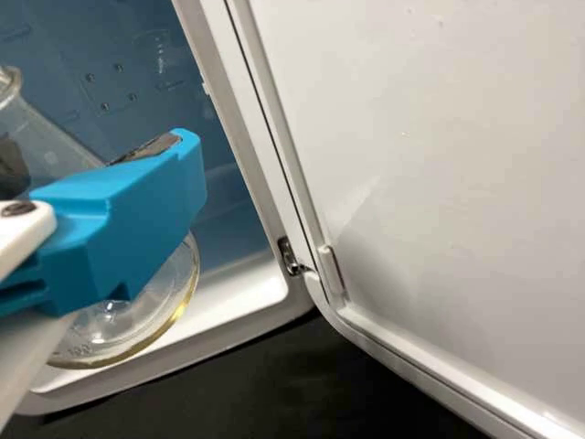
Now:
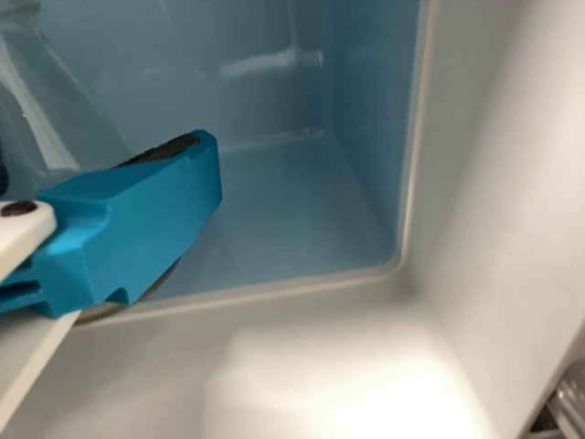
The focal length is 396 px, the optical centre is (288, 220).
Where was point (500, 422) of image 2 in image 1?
[284, 279]
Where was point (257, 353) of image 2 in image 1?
[209, 292]
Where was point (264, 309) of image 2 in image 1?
[213, 277]
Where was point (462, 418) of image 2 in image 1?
[280, 287]
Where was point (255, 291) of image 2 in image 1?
[209, 272]
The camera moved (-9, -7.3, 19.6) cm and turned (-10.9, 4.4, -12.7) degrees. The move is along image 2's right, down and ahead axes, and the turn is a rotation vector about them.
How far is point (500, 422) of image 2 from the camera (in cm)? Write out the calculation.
Match in image 1: (284, 279)
Lens distortion: small
With the camera's turn undone = (284, 279) rotated by (10.9, -4.4, 12.7) degrees = (249, 198)
Shift in x = 249 - 500 = -251 px
Pixels from centre = 249 - 288 = -39 px
Depth = (focal length * move right - pixels from centre * move ahead) / shift = (396 * (-9) - (-39) * 19.6) / (-251) = (-3564 - (-764.4)) / (-251) = -2799.6 / (-251) = 11.2 cm
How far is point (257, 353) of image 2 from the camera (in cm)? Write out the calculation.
Match in image 1: (209, 292)
Lens distortion: small
With the camera's turn undone = (209, 292) rotated by (10.9, -4.4, 12.7) degrees = (172, 195)
Shift in y = 195 - 353 = -158 px
Pixels from centre = 195 - 220 = -25 px
Depth = (focal length * move down - pixels from centre * move ahead) / shift = (396 * (-7.3) - (-25) * 19.6) / (-158) = (-2890.8 - (-490)) / (-158) = -2400.8 / (-158) = 15.2 cm
